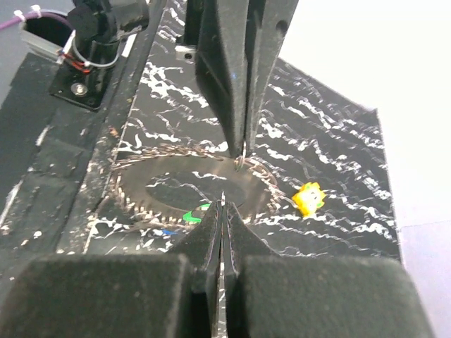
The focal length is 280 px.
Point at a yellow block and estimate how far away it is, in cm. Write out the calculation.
Pixel: (309, 197)
Endpoints: (301, 186), (316, 209)
Size in the image = sqrt((316 - 301)^2 + (209 - 186)^2) = 27 px
Actual size ≈ 5.5 cm
Distance from the camera = focal length * actual size / size in the image = 280 * 5.5 / 27 = 57.0 cm
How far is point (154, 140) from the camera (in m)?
0.45
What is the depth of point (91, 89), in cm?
42.1
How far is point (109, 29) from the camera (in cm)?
34.6
